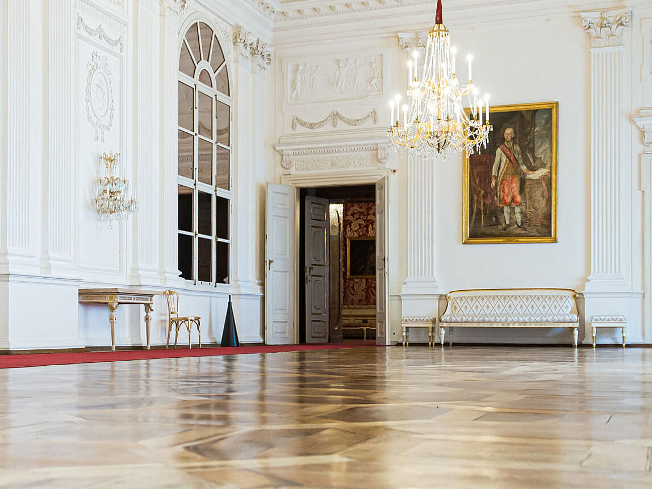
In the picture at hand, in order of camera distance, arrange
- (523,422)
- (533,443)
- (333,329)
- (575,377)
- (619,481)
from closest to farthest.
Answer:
(619,481)
(533,443)
(523,422)
(575,377)
(333,329)

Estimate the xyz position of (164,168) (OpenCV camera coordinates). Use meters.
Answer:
(-1.85, -0.88, 11.23)

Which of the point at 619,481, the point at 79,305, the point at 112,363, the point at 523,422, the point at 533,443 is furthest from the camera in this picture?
the point at 79,305

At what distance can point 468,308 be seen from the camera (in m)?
13.3

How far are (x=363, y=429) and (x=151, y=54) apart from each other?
30.6 ft

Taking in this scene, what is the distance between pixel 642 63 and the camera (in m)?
13.2

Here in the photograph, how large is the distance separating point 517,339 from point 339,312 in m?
3.45

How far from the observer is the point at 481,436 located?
2.13 meters

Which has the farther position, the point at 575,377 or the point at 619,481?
the point at 575,377

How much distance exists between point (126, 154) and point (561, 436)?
28.6ft

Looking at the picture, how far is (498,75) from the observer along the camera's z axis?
13667mm

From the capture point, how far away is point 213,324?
12.3m

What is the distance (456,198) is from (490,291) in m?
1.32

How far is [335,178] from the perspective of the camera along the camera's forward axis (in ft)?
46.0

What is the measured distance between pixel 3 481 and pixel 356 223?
699 inches

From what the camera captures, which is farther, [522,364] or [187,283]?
[187,283]

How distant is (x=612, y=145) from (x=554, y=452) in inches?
467

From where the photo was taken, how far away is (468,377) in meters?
5.01

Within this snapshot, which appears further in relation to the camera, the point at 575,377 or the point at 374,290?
the point at 374,290

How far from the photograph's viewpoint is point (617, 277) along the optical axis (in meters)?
13.0

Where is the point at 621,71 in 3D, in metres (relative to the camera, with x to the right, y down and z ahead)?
(3.72, -2.20, 13.23)

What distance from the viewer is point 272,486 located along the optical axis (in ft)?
4.60

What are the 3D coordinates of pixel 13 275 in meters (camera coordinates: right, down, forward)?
(-2.67, 0.26, 8.17)
